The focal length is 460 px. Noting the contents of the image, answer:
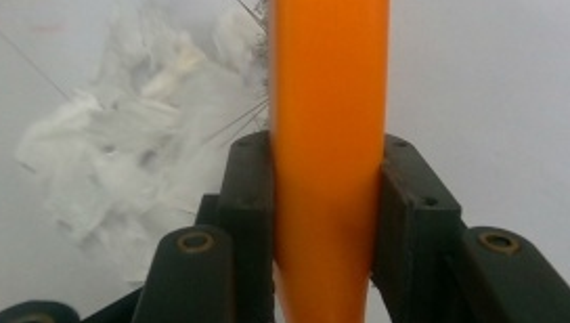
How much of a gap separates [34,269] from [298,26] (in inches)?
7.18

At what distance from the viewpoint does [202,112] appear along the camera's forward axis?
222 millimetres

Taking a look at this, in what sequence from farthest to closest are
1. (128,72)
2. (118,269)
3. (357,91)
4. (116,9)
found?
(116,9) > (128,72) > (118,269) > (357,91)

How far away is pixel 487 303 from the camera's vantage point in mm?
62

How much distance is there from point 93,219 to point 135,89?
2.60 inches

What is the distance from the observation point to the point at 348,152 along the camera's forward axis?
0.087 meters

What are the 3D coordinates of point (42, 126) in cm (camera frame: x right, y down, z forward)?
(-12.1, -1.7, 22.4)

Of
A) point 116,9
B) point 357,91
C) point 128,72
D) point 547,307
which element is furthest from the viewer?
point 116,9

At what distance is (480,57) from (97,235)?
0.200 metres

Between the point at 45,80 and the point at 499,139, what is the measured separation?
0.745ft

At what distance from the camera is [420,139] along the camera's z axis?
0.210 metres

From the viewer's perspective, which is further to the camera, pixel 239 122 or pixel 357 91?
pixel 239 122

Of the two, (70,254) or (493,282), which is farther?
(70,254)

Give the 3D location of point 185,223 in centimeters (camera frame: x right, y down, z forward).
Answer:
(-4.4, 2.7, 20.2)

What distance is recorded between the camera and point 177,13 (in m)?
0.242

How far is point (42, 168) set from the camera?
8.58 inches

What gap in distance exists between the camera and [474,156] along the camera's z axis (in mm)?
206

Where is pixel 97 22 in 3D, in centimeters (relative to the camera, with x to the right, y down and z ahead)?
(-10.3, -7.6, 24.5)

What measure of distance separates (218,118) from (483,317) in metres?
0.174

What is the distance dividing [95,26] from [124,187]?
0.096 meters

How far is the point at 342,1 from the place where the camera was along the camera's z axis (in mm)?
80

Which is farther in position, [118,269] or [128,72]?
[128,72]

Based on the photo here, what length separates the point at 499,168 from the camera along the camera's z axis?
0.668 ft
